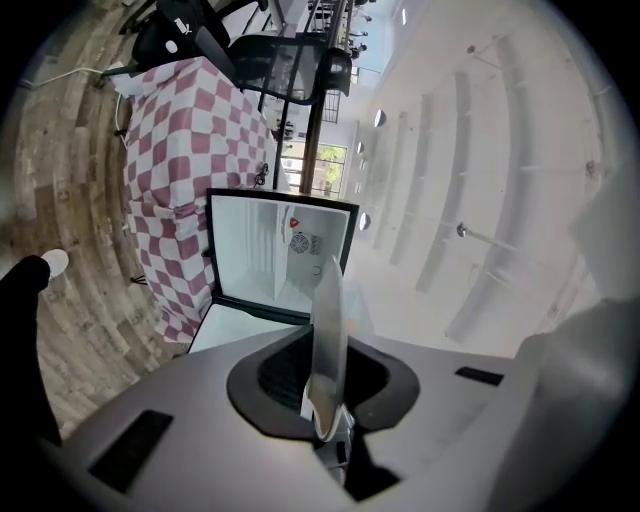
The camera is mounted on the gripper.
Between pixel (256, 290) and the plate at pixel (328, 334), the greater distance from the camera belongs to pixel (256, 290).
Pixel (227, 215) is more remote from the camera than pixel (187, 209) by 12.2 centimetres.
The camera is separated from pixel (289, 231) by 56.7 centimetres.
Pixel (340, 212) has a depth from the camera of 39.4 centimetres.
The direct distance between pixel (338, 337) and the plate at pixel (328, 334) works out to 1.1 centimetres.
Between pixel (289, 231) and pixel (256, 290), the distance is 27.8 centimetres.
